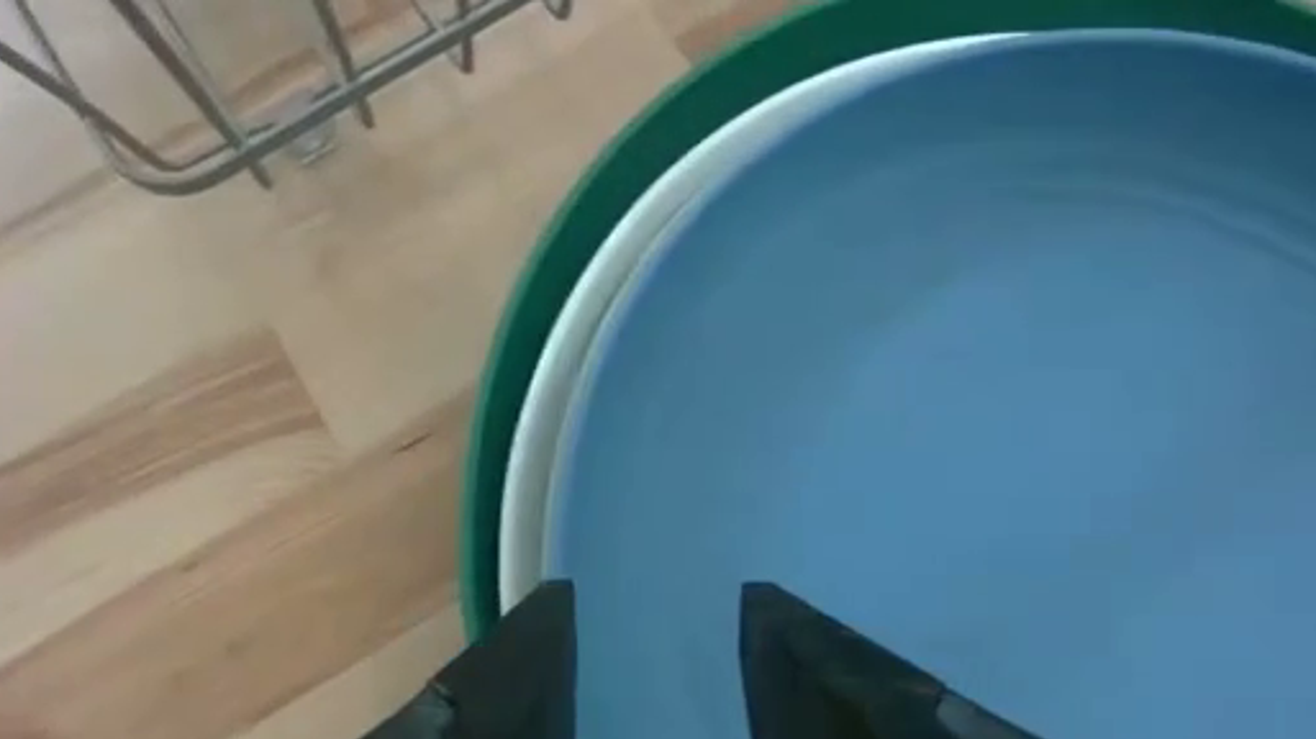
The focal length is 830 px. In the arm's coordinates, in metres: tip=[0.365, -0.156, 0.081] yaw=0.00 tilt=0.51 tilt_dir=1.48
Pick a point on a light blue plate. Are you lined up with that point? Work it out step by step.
Light blue plate: pixel (991, 396)
Where the gripper would land: (629, 611)
Offset right in the image: about 0.074 m
Offset up in the image: about 0.042 m
Image right, in the arm's axes = (cos(yaw), sin(yaw)) = (cos(0.00), sin(0.00)) = (1.000, 0.000)
Image up, in the arm's axes = (-sin(yaw), cos(yaw)) = (0.000, 1.000)
Move = offset right * image right + offset up * image up = 0.074 * (1.000, 0.000) + 0.042 * (0.000, 1.000) = (0.074, 0.042) m
Goal = tip + move = (0.365, -0.156) + (0.074, 0.042) = (0.439, -0.114) m
Length of the move = sqrt(0.074^2 + 0.042^2) = 0.085 m
Lined up (within 0.02 m)? 0.085 >= 0.02, so no
